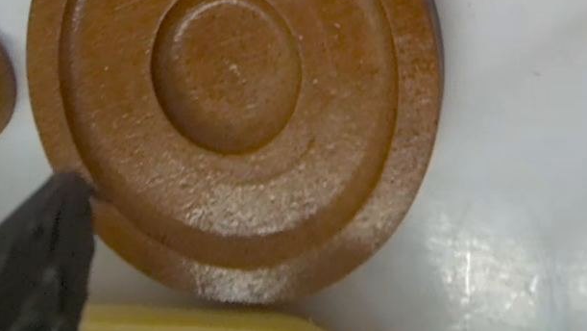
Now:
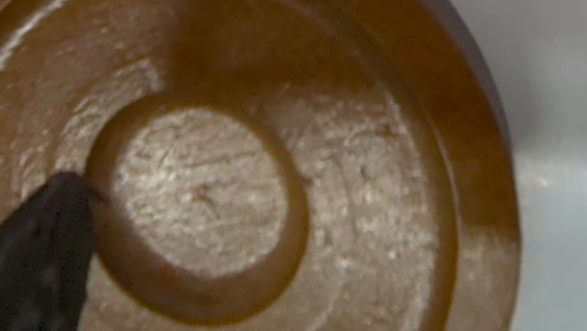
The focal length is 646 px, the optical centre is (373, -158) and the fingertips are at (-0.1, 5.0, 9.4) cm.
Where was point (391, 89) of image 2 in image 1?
out of view
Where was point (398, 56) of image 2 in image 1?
out of view
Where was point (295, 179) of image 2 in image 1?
[290, 43]
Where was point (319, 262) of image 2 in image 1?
[307, 101]
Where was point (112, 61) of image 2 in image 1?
out of view
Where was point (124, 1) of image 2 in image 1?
out of view
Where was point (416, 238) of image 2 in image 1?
[371, 76]
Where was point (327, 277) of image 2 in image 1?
[312, 112]
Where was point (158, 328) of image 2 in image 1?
[202, 158]
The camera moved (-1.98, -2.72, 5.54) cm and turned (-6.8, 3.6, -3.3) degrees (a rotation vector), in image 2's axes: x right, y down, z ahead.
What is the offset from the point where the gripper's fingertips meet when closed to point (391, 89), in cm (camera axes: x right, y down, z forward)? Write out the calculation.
In image 1: out of view, so can't triangulate
Depth ~ 10.1 cm
Right of the camera ~ 0.3 cm
Down from the camera ~ 3.6 cm
Offset = (right, down, depth) - fingertips = (0.3, 3.6, 10.1) - (-0.1, 5.0, 9.4) = (0.4, -1.4, 0.7) cm
Between the fingers? maybe
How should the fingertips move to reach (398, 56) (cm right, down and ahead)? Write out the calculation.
In image 1: out of view, so can't triangulate
Depth ~ 9.9 cm
Right of the camera ~ 0.4 cm
Down from the camera ~ 3.1 cm
Offset = (right, down, depth) - fingertips = (0.4, 3.1, 9.9) - (-0.1, 5.0, 9.4) = (0.5, -1.9, 0.5) cm
Between the fingers? maybe
